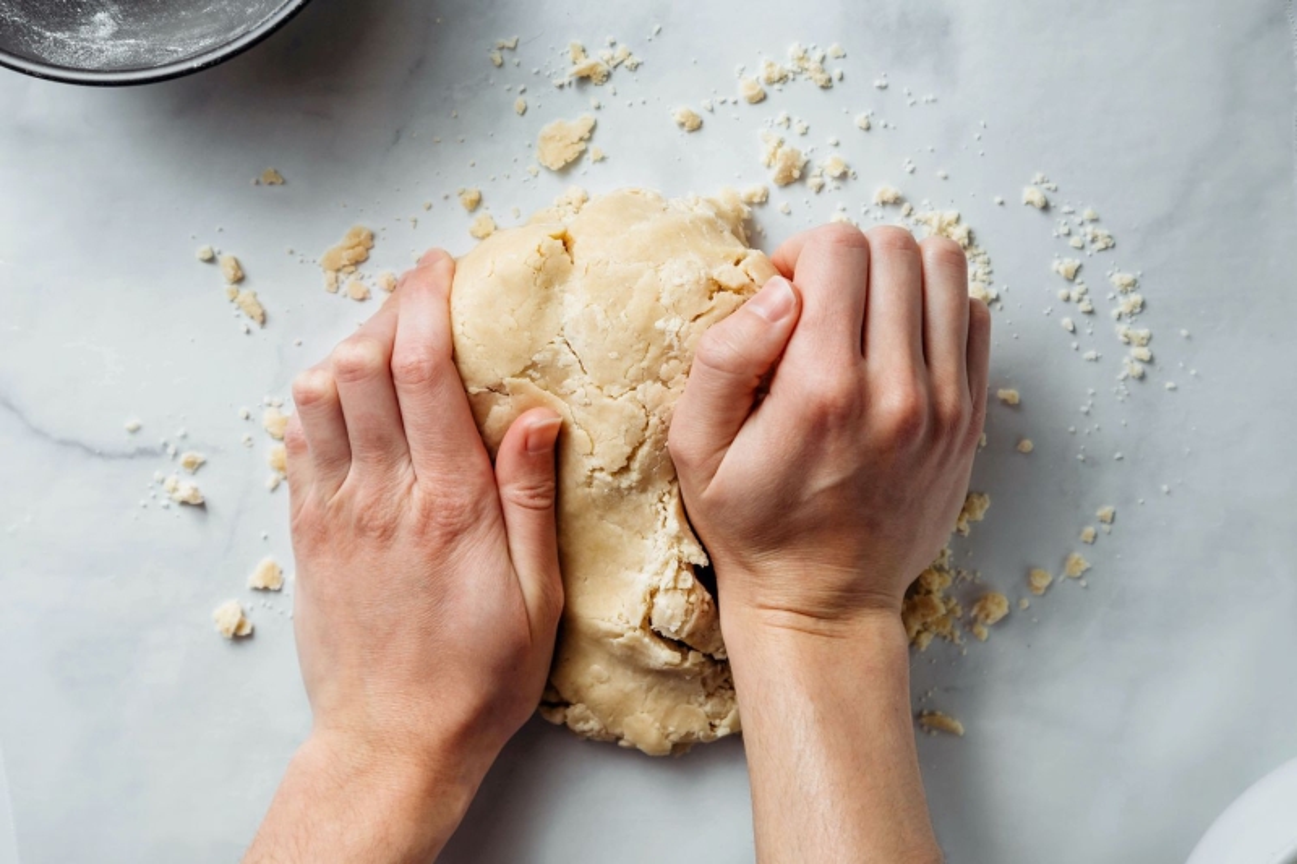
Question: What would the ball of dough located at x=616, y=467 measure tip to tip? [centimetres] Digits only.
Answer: 21

